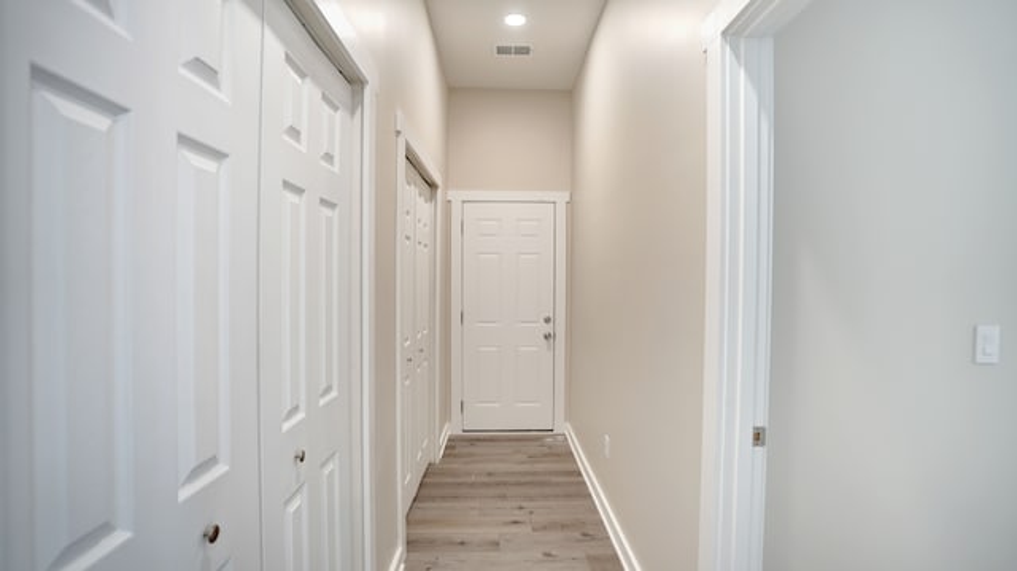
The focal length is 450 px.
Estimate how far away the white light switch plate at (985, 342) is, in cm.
147.0
